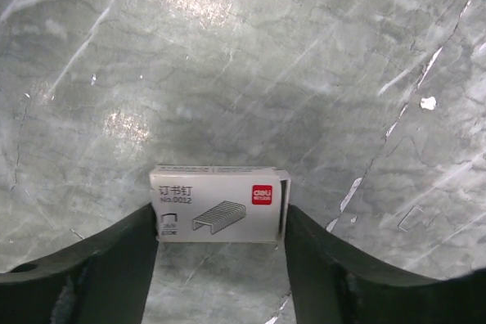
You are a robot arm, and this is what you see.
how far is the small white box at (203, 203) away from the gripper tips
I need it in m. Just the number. 0.019
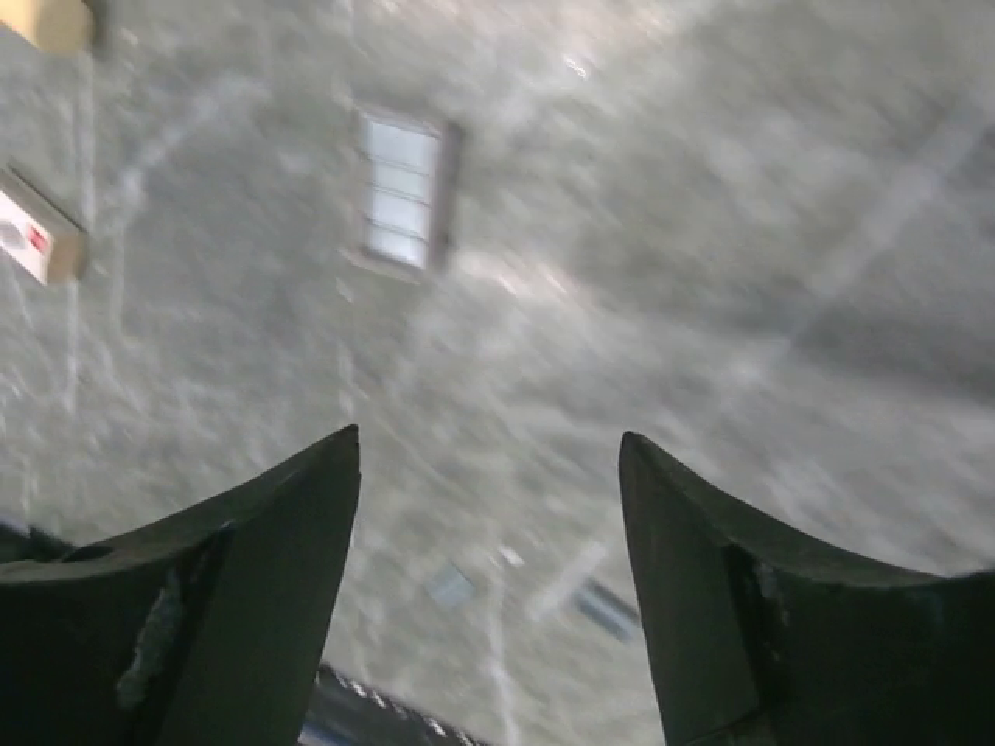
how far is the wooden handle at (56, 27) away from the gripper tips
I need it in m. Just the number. 0.238
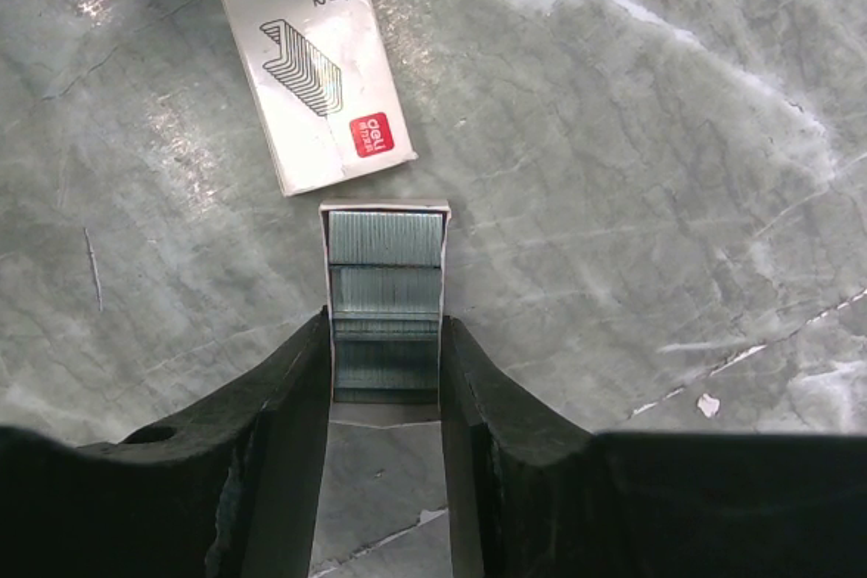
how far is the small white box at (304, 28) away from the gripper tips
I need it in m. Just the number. 0.075
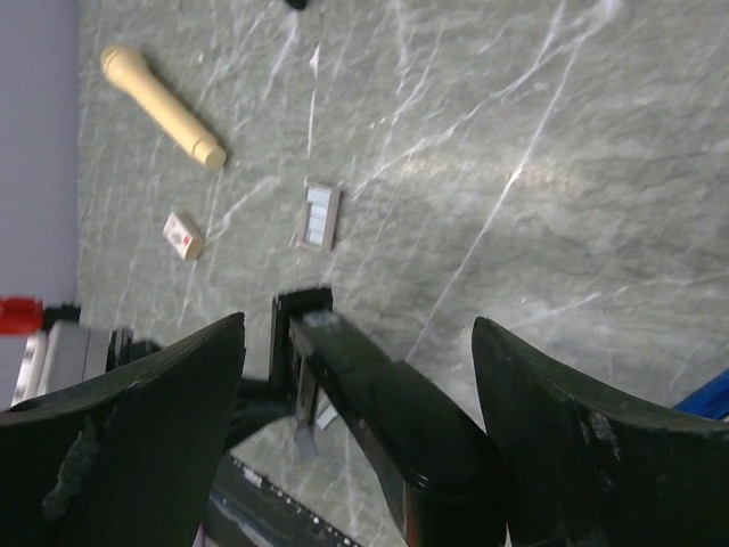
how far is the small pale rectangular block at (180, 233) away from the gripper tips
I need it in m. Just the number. 0.421
